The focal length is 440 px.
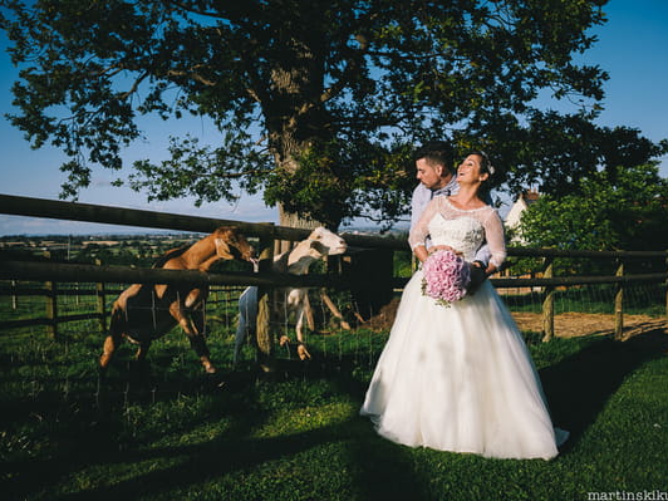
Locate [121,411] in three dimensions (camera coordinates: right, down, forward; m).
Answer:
(-1.72, 1.30, 3.57)

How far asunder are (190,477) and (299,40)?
862 cm

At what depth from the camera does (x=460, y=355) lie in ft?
10.1

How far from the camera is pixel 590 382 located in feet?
16.4

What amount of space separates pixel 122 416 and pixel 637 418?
4.31m

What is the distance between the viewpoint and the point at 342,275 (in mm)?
4566

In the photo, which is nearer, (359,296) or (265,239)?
(265,239)

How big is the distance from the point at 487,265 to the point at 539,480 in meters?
1.42

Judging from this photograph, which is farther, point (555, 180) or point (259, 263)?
point (555, 180)

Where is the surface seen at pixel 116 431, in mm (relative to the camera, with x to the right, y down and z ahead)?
(-1646, 1368, 3351)

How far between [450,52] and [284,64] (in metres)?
3.52

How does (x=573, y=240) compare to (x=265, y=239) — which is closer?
(x=265, y=239)

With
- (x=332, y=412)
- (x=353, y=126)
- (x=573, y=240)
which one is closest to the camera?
(x=332, y=412)

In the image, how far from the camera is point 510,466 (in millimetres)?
2824

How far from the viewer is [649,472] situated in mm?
2747

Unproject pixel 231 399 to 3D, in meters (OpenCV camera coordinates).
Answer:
(-0.92, 1.34, 3.94)

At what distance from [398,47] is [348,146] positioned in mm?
2265

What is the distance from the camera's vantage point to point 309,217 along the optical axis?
9.71m

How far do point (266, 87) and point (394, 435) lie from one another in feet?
29.4

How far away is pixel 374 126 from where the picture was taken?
1117cm

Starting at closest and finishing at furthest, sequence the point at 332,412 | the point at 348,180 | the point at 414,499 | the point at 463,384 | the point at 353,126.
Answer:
1. the point at 414,499
2. the point at 463,384
3. the point at 332,412
4. the point at 348,180
5. the point at 353,126

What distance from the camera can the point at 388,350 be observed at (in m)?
3.60

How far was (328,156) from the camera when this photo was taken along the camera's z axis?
9.26m
